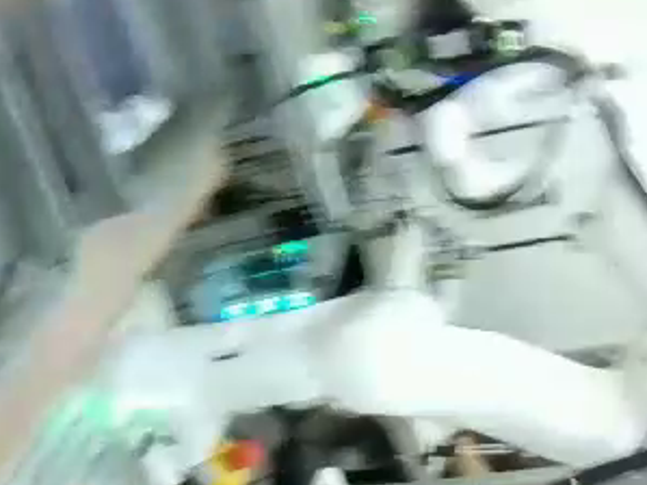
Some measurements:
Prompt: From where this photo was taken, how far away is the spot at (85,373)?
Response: ~892 mm

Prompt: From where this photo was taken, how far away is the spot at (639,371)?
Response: ~782 mm

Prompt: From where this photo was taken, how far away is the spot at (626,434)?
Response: ~777 mm

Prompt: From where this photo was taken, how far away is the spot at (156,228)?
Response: ~852 mm

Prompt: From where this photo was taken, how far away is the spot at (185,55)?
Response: ~879 mm

